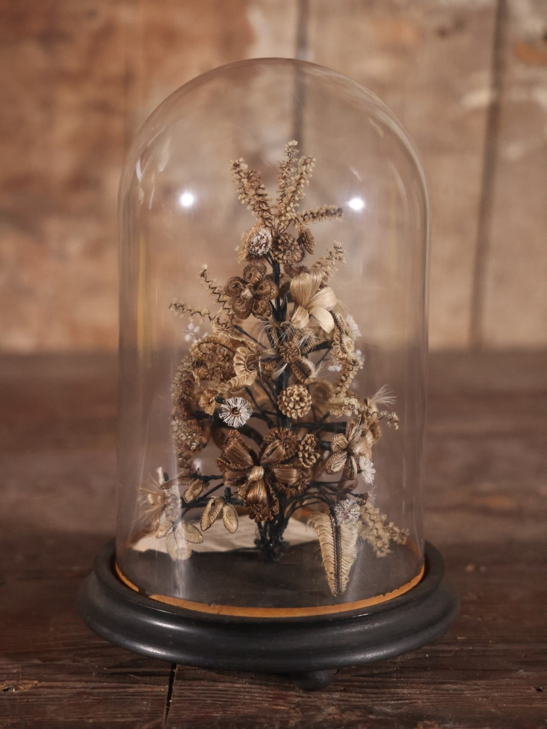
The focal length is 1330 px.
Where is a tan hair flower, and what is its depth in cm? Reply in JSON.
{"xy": [312, 300], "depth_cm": 76.4}
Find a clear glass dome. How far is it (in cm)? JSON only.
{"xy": [269, 348], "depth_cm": 77.7}
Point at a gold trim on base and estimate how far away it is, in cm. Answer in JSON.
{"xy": [277, 609], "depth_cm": 74.0}
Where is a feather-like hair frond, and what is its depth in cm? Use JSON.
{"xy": [336, 549], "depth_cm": 76.5}
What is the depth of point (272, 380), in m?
0.773
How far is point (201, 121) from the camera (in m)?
0.811
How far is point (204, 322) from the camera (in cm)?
83.1
